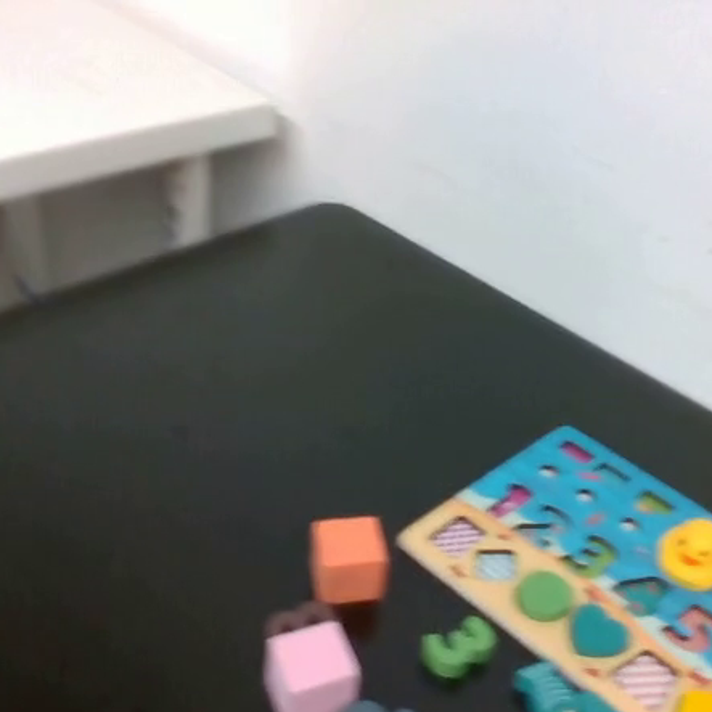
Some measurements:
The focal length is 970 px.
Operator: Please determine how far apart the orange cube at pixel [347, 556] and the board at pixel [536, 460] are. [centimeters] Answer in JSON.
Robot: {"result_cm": 19}
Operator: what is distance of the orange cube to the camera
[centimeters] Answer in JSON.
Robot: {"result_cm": 57}
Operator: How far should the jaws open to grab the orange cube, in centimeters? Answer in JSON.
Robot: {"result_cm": 4}
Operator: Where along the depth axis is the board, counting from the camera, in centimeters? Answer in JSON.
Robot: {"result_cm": 71}
